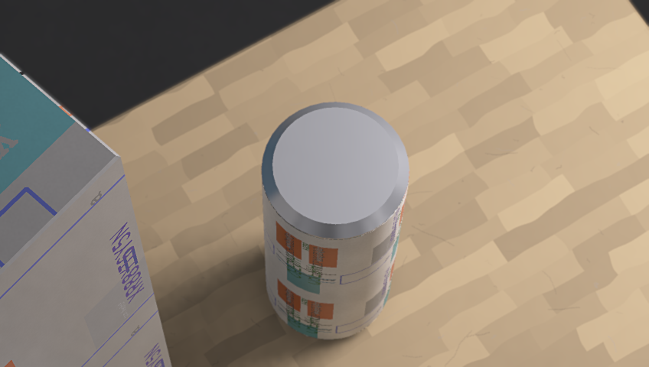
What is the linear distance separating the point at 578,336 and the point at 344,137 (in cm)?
17.2

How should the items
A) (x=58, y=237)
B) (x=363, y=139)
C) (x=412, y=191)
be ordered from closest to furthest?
(x=58, y=237)
(x=363, y=139)
(x=412, y=191)

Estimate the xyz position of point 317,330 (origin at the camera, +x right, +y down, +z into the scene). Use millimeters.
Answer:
(-3, 61, 707)

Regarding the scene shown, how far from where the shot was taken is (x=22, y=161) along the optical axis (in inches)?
16.99

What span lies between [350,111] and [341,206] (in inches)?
1.46

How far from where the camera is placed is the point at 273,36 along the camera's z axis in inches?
30.48

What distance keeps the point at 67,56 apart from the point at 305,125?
96.5 centimetres

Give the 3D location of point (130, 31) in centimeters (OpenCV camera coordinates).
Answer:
(-17.7, -13.9, 155.6)

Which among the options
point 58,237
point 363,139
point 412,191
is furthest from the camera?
point 412,191

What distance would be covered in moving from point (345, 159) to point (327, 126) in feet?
0.047

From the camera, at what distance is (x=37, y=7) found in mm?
1563

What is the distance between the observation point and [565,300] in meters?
0.730

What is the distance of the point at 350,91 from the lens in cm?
76.5

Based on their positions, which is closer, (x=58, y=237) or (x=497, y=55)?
(x=58, y=237)

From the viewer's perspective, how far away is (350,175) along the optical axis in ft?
1.986

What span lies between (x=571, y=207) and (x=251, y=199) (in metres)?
0.140

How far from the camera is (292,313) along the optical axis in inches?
27.50

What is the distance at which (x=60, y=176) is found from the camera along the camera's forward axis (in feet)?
1.412

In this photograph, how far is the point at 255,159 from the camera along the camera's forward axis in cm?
75.2

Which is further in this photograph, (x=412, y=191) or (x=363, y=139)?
(x=412, y=191)

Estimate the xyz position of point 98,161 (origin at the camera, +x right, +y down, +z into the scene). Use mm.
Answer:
(-57, -6, 432)

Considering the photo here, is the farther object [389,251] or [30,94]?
[389,251]

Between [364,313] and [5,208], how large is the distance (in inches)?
11.47
